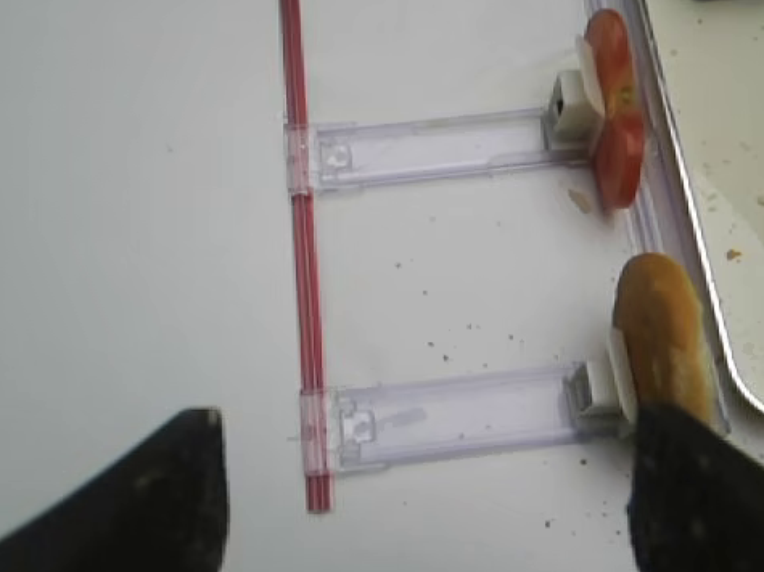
How far must you still advance to be level with the tomato slice seen at (618,156)? [millimetres]

240 mm

How much left-right adjustment before the fingers are lined up with the tomato slice seen at (618,156)? [millimetres]

right by 87 mm

